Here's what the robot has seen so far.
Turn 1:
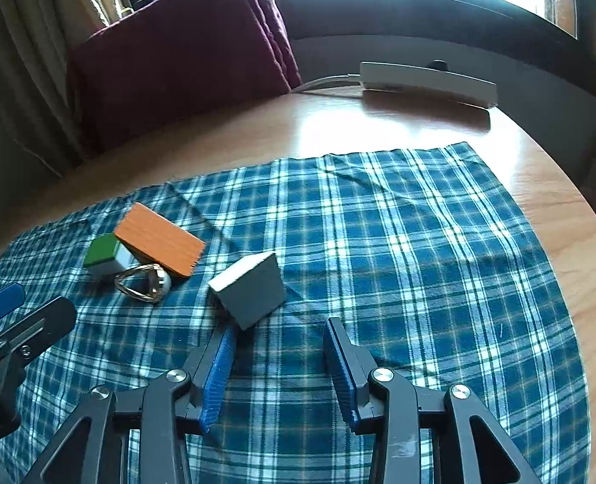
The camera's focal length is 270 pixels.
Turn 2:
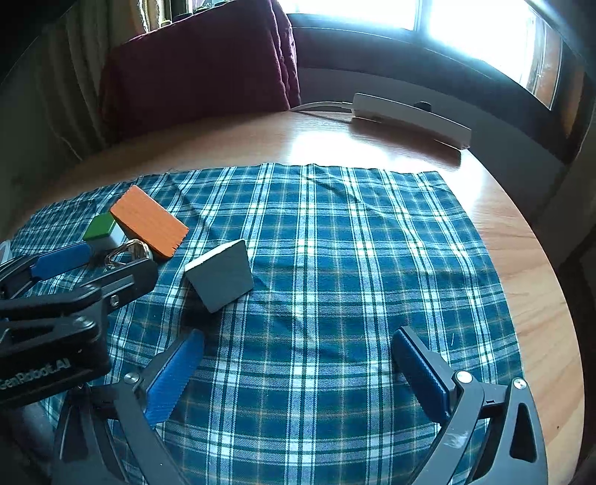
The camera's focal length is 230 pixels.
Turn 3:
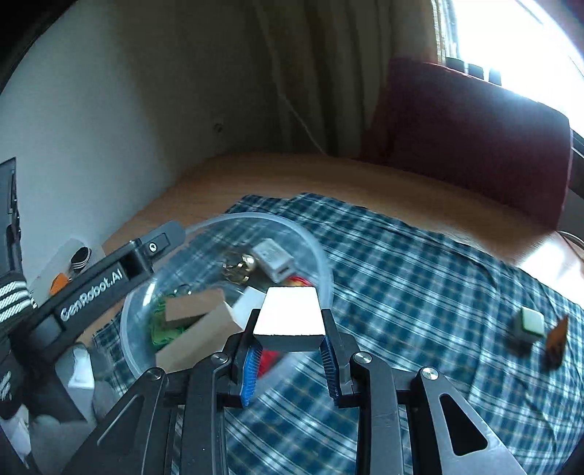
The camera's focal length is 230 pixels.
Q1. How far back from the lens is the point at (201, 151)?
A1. about 0.540 metres

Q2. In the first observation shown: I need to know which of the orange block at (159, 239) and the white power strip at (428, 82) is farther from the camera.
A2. the white power strip

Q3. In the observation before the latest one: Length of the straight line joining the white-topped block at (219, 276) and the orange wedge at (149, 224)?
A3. about 0.079 metres

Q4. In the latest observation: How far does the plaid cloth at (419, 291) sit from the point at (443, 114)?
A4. about 0.380 metres

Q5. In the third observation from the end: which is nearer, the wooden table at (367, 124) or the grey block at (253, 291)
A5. the grey block

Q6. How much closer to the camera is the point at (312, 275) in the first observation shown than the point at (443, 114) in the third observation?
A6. 0.161 metres

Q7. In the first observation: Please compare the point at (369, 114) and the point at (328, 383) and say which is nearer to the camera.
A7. the point at (328, 383)

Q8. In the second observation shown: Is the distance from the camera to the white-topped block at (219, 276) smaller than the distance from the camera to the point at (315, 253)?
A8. yes

